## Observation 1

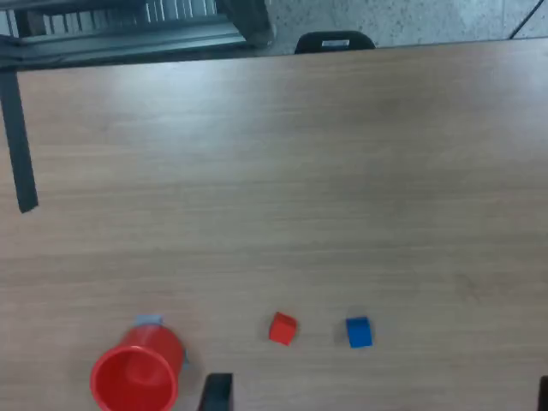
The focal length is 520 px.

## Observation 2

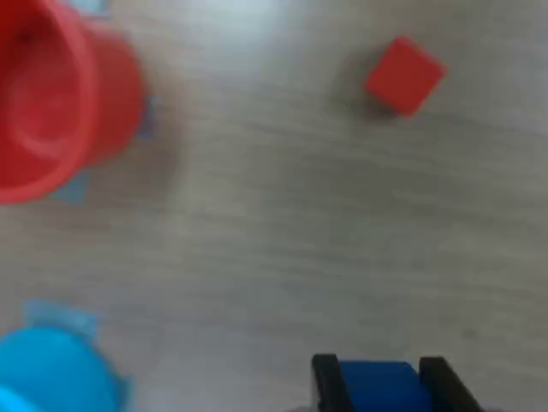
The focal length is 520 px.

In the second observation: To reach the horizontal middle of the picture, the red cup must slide right.
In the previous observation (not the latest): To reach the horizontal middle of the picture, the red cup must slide right.
